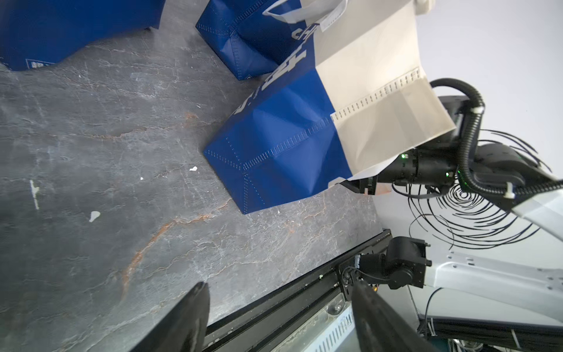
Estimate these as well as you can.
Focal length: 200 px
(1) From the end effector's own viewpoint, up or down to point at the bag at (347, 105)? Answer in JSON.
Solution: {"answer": "up"}
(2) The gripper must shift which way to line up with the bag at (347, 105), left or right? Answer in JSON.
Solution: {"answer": "right"}
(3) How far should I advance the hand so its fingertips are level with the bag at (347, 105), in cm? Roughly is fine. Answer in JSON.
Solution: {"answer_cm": 13}
